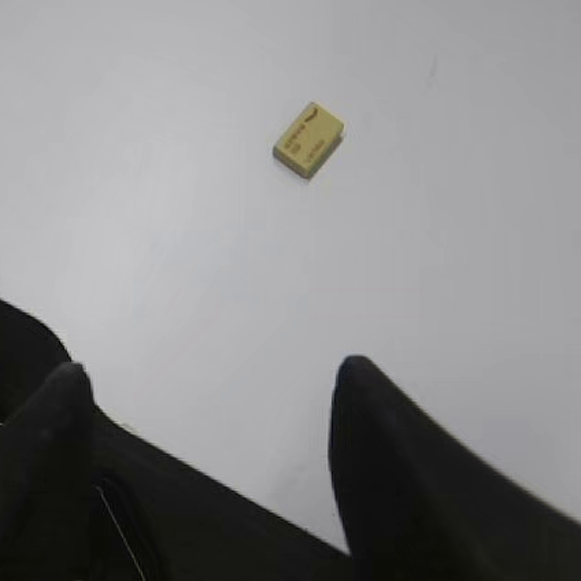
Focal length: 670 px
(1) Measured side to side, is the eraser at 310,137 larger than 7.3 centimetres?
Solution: no
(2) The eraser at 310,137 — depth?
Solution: 330 millimetres
